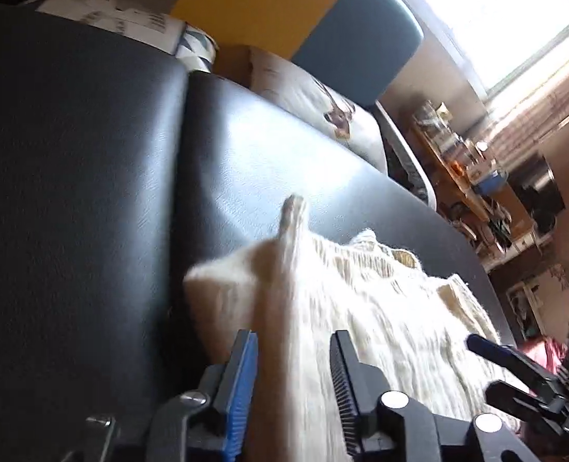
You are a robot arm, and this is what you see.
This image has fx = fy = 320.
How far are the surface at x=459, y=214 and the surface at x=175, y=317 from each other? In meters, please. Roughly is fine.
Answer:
about 1.68m
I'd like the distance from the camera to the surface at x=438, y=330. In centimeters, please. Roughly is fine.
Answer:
about 26cm
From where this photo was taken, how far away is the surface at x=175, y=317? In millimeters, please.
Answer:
about 174mm
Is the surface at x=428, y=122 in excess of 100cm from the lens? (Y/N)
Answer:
Y
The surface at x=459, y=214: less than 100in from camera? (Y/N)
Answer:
Y
